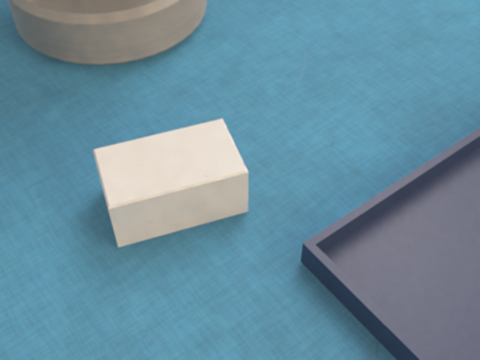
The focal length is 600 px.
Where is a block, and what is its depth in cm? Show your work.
Pixel: (172, 181)
Edges: (105, 198), (243, 162)
Size in the image = √((243 - 105)² + (198 - 162)²) = 143 px
Real size ≈ 6.1 cm
Depth = focal length × real size / size in the image = 600 × 6.1 / 143 = 25.6 cm
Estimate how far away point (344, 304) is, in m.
0.25
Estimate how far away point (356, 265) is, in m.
0.26
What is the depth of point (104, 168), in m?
0.26
